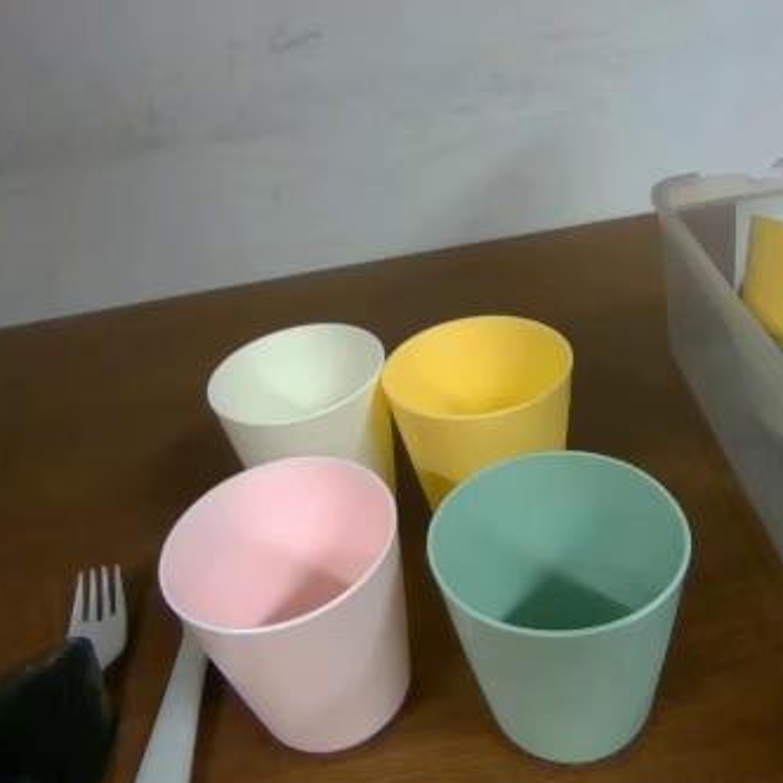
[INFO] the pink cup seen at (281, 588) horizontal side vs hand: left
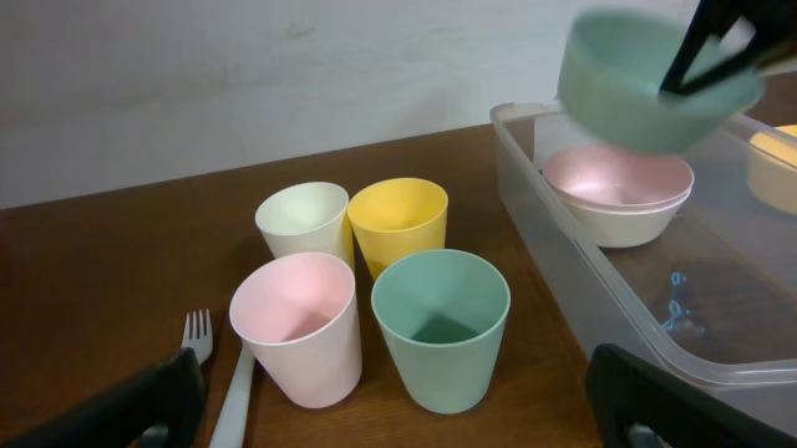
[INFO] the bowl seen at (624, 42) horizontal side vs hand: right
